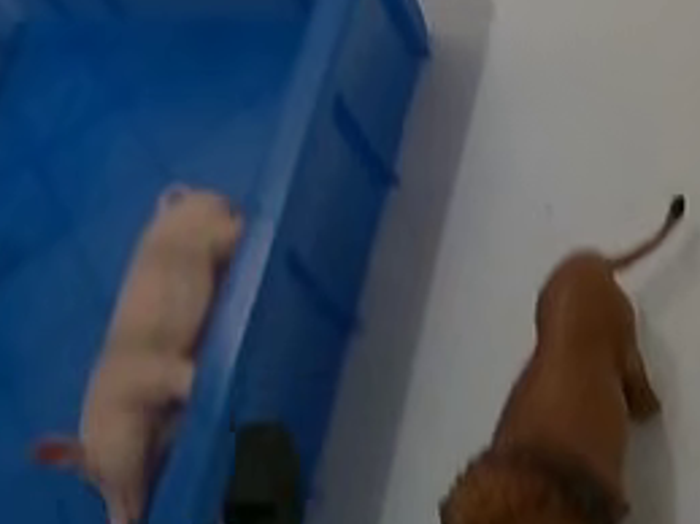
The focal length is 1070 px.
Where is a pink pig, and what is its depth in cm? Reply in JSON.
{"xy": [144, 376], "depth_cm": 26.8}
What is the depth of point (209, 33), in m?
0.37
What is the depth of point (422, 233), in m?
0.31
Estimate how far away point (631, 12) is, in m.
0.34
